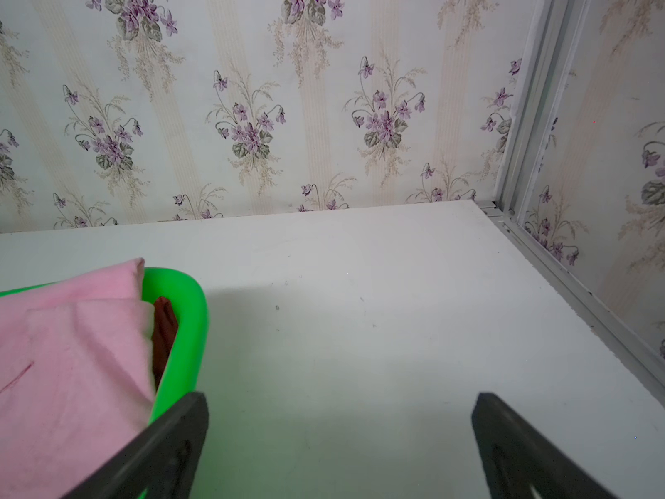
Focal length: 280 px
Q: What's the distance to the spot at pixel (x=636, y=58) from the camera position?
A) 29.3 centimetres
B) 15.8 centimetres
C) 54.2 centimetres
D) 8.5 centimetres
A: A)
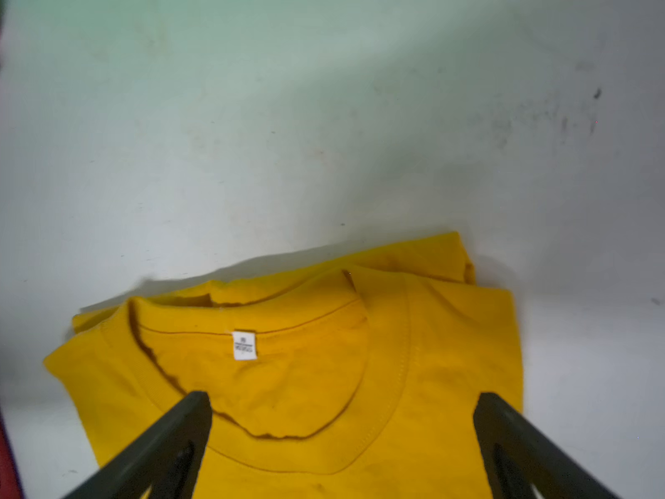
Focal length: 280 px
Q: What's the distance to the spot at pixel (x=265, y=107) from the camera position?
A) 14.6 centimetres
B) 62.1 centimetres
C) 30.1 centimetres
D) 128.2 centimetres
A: A)
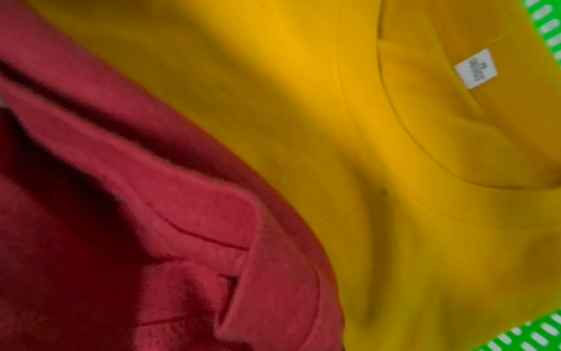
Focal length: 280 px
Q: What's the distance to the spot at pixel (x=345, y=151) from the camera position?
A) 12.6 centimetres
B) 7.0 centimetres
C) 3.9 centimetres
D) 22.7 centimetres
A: A)
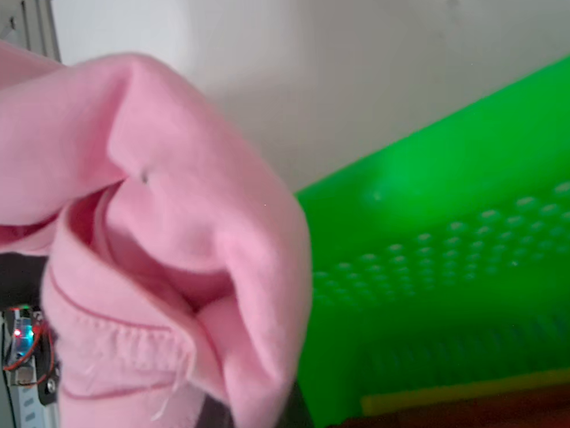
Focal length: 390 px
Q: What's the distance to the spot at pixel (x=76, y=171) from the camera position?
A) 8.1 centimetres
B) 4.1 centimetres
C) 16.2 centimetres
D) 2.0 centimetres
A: A)
